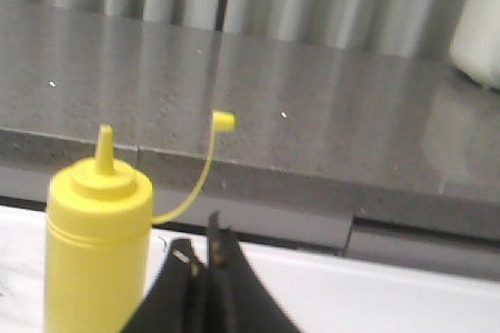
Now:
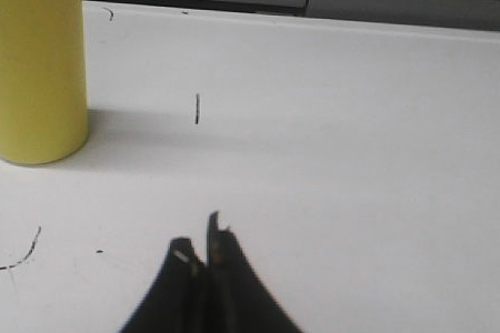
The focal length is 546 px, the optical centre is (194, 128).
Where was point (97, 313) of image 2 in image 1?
out of view
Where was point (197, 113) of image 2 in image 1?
out of view
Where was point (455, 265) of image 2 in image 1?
out of view
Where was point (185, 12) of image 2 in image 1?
hidden
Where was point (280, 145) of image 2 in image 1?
out of view
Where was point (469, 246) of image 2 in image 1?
out of view
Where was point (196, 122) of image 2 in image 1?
out of view
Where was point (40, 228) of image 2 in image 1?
out of view
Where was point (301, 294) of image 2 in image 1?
out of view
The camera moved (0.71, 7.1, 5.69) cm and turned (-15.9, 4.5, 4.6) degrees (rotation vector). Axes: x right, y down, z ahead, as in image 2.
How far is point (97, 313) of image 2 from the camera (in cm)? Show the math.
In image 1: out of view, so can't triangulate
Depth by eye: about 25.6 cm
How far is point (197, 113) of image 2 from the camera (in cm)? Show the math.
In image 1: out of view, so can't triangulate
Depth by eye: about 39.3 cm
